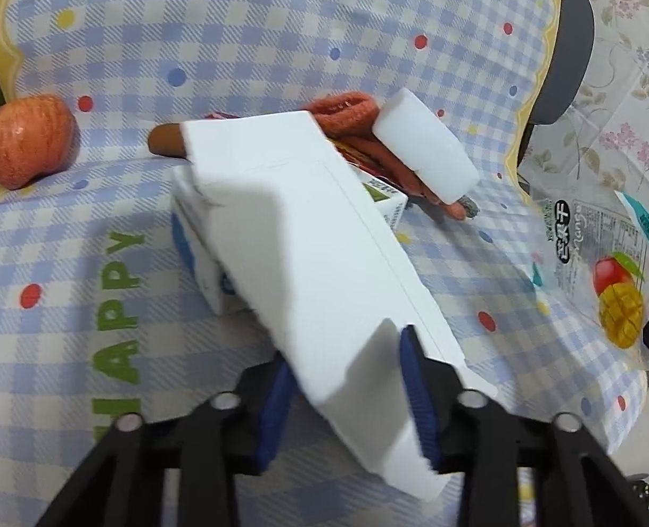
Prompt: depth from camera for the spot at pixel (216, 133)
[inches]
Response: 4.6 inches

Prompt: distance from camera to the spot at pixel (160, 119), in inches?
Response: 8.9 inches

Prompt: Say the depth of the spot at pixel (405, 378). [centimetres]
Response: 9.9 centimetres

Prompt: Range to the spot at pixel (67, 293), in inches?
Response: 5.1 inches

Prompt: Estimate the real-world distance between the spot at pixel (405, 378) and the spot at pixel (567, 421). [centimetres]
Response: 5.3 centimetres

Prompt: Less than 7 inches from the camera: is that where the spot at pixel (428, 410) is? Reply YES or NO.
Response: YES

